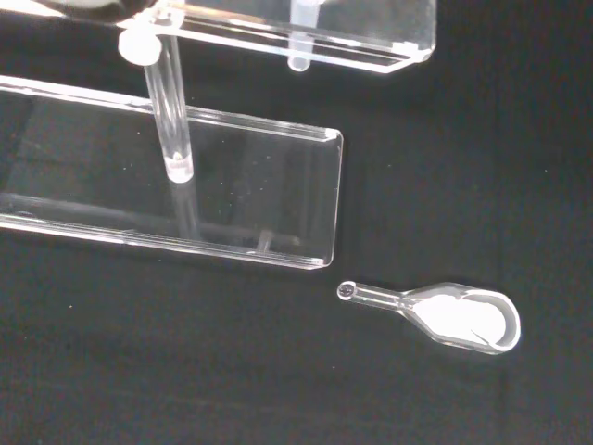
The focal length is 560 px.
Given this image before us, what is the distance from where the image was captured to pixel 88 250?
1.073ft

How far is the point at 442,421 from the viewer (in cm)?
31.7

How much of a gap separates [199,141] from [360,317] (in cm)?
15.0

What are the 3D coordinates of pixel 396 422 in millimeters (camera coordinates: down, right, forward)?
(109, 53, 314)

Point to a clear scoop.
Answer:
[454,316]

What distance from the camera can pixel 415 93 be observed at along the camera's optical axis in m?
0.400

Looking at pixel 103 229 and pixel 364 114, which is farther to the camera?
pixel 364 114

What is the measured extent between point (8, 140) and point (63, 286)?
10.0 cm

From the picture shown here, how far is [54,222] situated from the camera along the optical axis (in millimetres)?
330

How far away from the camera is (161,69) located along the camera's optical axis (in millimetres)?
240

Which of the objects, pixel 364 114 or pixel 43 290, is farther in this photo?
pixel 364 114

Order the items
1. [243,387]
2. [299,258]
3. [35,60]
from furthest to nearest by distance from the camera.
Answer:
[35,60], [299,258], [243,387]

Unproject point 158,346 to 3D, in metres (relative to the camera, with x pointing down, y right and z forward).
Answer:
(0.067, -0.077, 0.312)

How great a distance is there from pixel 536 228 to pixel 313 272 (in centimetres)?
15.1

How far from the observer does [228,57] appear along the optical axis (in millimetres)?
390

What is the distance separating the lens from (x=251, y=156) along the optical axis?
36.4 cm

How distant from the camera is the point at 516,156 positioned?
391mm

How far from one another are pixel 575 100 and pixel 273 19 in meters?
0.319
